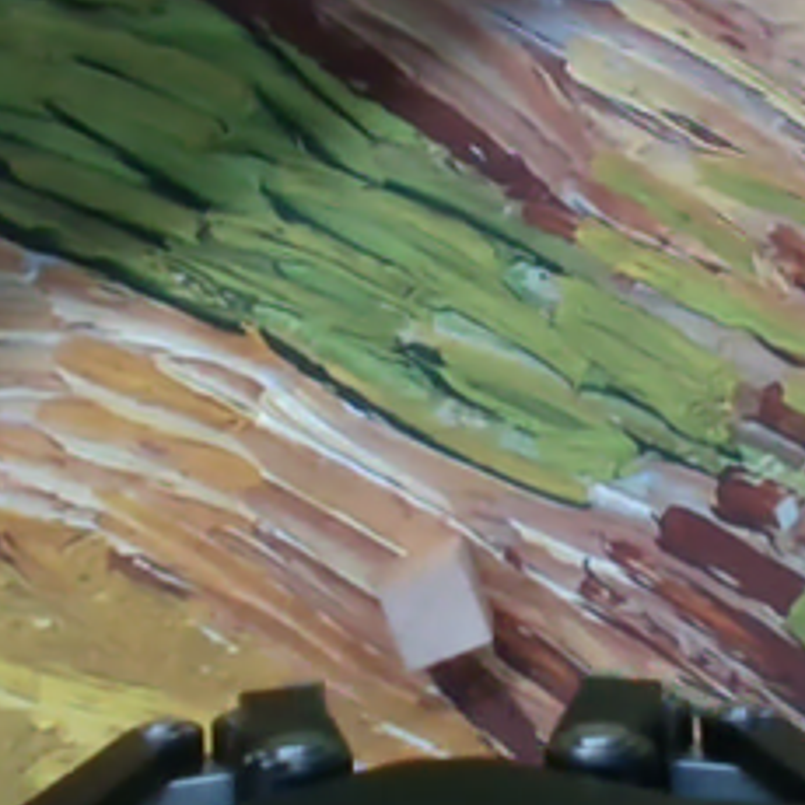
A gripper closing on the tiny tan block needs an opening of about 2.1 cm.
